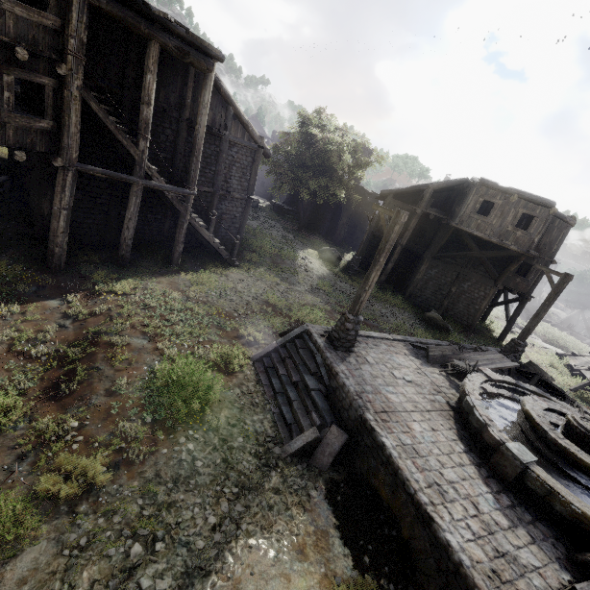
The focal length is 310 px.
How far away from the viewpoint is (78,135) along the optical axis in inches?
410

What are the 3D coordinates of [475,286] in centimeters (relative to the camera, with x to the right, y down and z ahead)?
(1313, -61, 2240)

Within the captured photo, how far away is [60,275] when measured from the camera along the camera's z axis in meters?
11.6

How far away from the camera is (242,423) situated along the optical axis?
8.20 metres

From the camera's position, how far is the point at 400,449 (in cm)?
716

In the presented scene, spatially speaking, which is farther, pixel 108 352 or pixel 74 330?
pixel 74 330

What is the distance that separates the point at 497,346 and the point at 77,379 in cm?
2466

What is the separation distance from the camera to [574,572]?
19.2ft

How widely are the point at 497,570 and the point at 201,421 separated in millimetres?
6553

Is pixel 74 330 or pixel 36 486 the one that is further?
pixel 74 330

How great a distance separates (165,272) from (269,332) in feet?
19.4

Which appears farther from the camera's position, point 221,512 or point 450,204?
point 450,204

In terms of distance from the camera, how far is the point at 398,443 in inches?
288

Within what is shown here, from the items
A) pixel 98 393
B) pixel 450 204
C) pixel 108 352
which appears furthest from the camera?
pixel 450 204

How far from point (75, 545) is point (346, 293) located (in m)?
18.2

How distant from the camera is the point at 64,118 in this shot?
998 cm

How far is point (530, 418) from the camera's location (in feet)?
27.8

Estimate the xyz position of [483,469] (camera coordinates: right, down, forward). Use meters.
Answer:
(4.61, 4.26, 7.54)

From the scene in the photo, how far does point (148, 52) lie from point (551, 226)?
962 inches

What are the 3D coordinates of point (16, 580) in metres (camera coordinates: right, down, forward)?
(-3.94, 4.05, 4.38)

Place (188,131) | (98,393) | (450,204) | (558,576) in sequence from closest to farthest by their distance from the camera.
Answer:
(558,576)
(98,393)
(188,131)
(450,204)

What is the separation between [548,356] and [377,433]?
81.4 feet

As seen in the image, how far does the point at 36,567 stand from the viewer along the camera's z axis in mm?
4559
